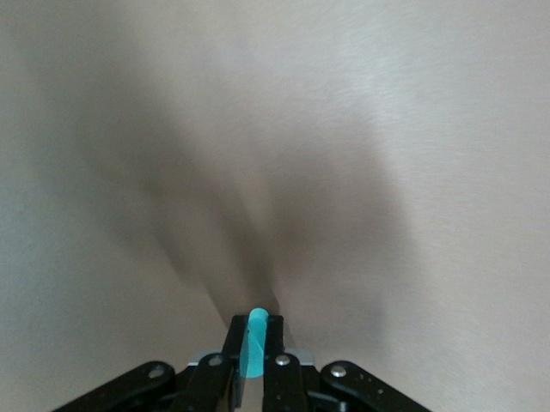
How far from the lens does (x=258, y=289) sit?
15.8cm

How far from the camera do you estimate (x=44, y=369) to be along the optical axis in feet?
0.603

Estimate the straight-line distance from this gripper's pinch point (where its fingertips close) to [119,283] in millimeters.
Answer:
73

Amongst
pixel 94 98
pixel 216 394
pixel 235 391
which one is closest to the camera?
pixel 216 394

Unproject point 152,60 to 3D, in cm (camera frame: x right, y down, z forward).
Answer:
(-5.3, -6.3, 14.0)

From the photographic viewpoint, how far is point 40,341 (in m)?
0.180

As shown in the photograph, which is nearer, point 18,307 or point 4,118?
point 4,118

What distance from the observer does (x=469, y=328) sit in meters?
0.149

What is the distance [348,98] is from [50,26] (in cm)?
13.1

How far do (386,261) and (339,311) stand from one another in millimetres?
32

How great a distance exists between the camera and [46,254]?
16.7cm

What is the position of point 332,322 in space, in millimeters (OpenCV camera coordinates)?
(26, 53, 157)

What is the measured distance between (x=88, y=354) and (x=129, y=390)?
0.328 feet

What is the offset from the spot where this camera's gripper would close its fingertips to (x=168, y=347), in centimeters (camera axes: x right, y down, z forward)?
(-4.6, 0.9, 0.7)

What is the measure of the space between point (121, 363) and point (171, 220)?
87 mm

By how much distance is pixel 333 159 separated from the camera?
0.140 meters

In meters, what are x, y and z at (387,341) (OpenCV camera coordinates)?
(0.051, 0.062, 0.155)

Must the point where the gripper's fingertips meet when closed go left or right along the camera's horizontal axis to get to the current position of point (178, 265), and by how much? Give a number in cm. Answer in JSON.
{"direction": "left", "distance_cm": 3.7}

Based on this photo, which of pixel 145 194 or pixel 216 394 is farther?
pixel 145 194

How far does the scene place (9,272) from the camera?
0.172m

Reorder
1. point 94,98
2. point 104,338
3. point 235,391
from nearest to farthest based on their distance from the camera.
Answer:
point 235,391
point 94,98
point 104,338

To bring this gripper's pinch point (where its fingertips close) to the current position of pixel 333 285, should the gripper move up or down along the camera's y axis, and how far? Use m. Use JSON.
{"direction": "up", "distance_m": 0.028}

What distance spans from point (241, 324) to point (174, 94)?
0.105 metres

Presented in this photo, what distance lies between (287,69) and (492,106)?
0.082 metres

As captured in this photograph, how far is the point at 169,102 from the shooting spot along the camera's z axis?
14.3 centimetres

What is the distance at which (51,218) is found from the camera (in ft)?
0.532

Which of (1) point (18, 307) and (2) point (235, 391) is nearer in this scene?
(2) point (235, 391)
